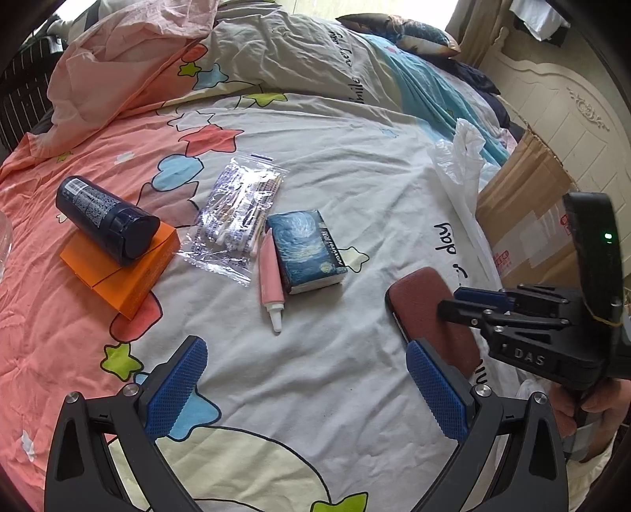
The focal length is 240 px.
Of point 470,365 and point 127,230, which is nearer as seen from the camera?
point 127,230

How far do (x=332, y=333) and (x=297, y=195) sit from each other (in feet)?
0.447

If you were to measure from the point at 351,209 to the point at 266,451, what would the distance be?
223mm

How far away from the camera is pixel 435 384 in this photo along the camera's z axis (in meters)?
0.077

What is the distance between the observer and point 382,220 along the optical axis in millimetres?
234

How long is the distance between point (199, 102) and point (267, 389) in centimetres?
40.7

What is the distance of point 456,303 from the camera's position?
16.0cm

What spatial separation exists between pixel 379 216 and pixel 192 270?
183mm

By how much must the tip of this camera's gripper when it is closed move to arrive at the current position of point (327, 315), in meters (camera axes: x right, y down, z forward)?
(0.015, -0.001, 0.046)

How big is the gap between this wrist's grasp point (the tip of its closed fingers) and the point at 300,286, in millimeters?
43

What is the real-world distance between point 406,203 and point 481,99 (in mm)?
633

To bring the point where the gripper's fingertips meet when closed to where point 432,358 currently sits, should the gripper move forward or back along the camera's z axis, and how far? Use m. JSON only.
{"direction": "back", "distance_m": 0.044}

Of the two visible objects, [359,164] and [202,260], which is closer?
[202,260]

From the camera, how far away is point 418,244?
229mm

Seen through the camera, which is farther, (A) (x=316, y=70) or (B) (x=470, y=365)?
(A) (x=316, y=70)

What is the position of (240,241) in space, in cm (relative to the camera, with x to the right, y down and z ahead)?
(-5.1, -2.2, 18.3)

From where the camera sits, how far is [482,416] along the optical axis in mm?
51

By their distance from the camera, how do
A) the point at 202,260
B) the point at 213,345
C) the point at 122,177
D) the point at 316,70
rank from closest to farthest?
1. the point at 213,345
2. the point at 202,260
3. the point at 122,177
4. the point at 316,70

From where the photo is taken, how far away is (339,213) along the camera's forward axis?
0.229 m

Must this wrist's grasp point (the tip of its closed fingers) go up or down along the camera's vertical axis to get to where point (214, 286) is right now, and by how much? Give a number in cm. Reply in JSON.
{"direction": "up", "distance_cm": 2.3}

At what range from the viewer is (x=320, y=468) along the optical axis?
125 millimetres

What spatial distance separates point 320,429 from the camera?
140 mm

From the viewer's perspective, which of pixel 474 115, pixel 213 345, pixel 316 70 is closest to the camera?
pixel 213 345

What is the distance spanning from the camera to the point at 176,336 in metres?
0.149

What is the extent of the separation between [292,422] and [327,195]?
0.205m

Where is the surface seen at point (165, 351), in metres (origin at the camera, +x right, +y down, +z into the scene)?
(-0.098, 0.057, 0.142)

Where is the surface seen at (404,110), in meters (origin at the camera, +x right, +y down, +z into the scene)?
(0.211, -0.343, 0.410)
